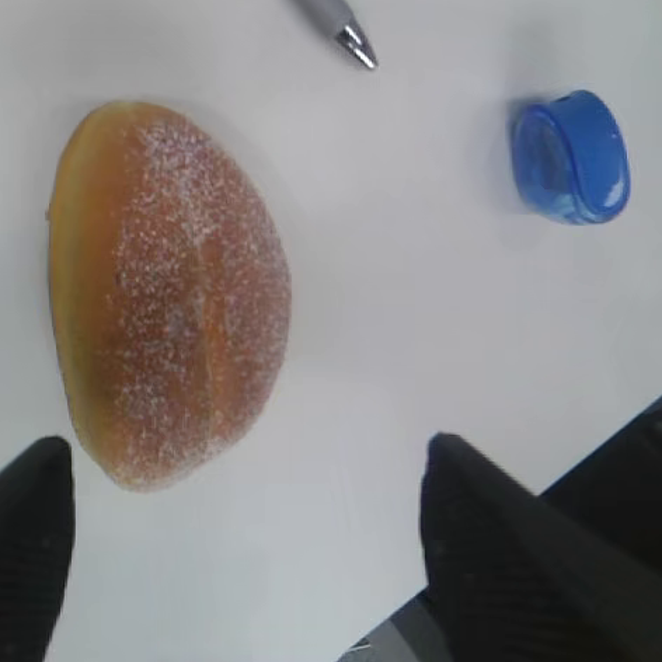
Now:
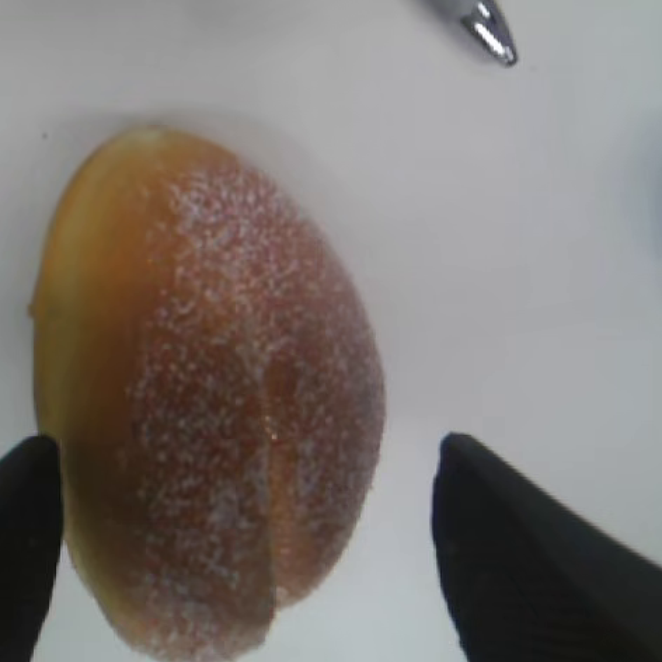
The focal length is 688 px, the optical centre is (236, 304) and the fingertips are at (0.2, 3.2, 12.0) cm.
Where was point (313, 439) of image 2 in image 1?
[235, 294]
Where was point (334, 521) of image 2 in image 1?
[252, 359]
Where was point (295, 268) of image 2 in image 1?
[221, 184]
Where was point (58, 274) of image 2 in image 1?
[66, 186]
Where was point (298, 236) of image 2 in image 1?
[224, 165]
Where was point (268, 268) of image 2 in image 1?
[204, 183]
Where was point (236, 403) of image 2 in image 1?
[181, 256]
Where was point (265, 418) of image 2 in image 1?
[201, 272]
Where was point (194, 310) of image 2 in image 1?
[155, 200]
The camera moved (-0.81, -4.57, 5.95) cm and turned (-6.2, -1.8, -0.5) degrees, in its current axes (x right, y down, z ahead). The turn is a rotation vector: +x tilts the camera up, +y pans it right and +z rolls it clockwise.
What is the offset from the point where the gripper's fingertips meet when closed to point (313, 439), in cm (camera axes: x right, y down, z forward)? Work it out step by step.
Same point in image 1: (235, 294)
Lens distortion: small
With the camera's turn undone = (235, 294) rotated by (6.2, 1.8, 0.5) degrees = (257, 219)
Shift in y = 219 − 439 = -220 px
Pixels from centre = 219 − 304 = -85 px
Depth = (focal length × move down − pixels from centre × move ahead) / shift = (688 × (-4.57) − (-85) × 5.95) / (-220) = (-3144.16 − (-505.75)) / (-220) = -2638.41 / (-220) = 12.0 cm
Right of the camera = (x − centre x) × depth / focal length = (313 − 236) × 12.0 / 688 = 1.3 cm
Down from the camera = (y − centre y) × depth / focal length = (439 − 304) × 12.0 / 688 = 2.4 cm
Offset = (right, down, depth) − fingertips = (1.3, 2.4, 12.0) − (0.2, 3.2, 12.0) = (1.1, -0.8, 0.0) cm
Between the fingers? yes
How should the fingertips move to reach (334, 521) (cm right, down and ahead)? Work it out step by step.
Same point in image 1: (252, 359)
Lens distortion: small
With the camera's turn undone = (252, 359) rotated by (6.2, 1.8, 0.5) degrees = (273, 285)
Shift in y = 285 − 521 = -236 px
Pixels from centre = 285 − 304 = -19 px
Depth = (focal length × move down − pixels from centre × move ahead) / shift = (688 × (-4.57) − (-19) × 5.95) / (-236) = (-3144.16 − (-113.05)) / (-236) = -3031.11 / (-236) = 12.8 cm
Right of the camera = (x − centre x) × depth / focal length = (334 − 236) × 12.8 / 688 = 1.8 cm
Down from the camera = (y − centre y) × depth / focal length = (521 − 304) × 12.8 / 688 = 4.0 cm
Offset = (right, down, depth) − fingertips = (1.8, 4.0, 12.8) − (0.2, 3.2, 12.0) = (1.6, 0.8, 0.8) cm
Between the fingers? maybe
